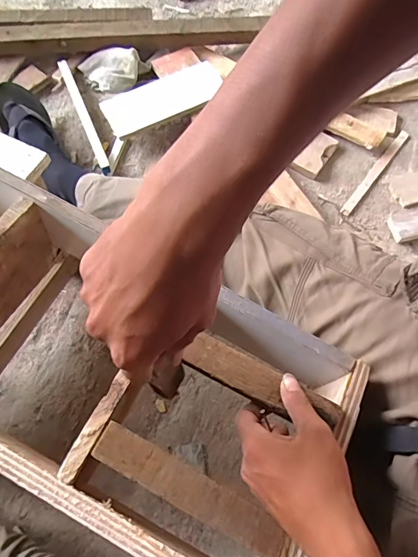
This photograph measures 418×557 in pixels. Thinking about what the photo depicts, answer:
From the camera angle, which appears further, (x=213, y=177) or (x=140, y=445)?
(x=140, y=445)

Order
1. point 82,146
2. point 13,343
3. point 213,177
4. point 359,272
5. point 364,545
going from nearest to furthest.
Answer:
1. point 213,177
2. point 364,545
3. point 359,272
4. point 13,343
5. point 82,146

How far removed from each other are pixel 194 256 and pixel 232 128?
0.220 ft

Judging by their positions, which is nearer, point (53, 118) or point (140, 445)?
point (140, 445)

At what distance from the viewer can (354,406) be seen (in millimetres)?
405

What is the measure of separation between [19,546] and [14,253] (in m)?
0.33

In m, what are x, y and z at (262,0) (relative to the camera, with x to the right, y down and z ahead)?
(0.138, -0.719, 1.098)

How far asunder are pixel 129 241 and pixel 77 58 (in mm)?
936

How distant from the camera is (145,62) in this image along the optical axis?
0.98 metres

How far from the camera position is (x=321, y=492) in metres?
0.32

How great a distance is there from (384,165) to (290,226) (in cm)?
51.5

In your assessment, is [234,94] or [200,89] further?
[200,89]

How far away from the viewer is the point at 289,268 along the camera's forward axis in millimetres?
491

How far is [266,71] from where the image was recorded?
0.21m

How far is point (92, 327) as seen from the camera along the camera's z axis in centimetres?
25.6

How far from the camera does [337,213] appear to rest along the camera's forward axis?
85.9 centimetres

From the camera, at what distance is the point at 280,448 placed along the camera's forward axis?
34.3 centimetres

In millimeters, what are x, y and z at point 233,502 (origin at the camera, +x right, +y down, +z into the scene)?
(20, 182, 361)

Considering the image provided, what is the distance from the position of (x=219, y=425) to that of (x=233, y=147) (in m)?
0.57

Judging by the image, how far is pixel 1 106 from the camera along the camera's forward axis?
85.4 cm

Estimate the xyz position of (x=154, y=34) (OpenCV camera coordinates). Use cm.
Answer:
(-12.3, -54.6, 95.1)

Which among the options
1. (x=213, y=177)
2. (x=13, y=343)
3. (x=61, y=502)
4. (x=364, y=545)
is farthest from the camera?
(x=13, y=343)

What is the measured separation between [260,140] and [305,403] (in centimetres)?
24.7
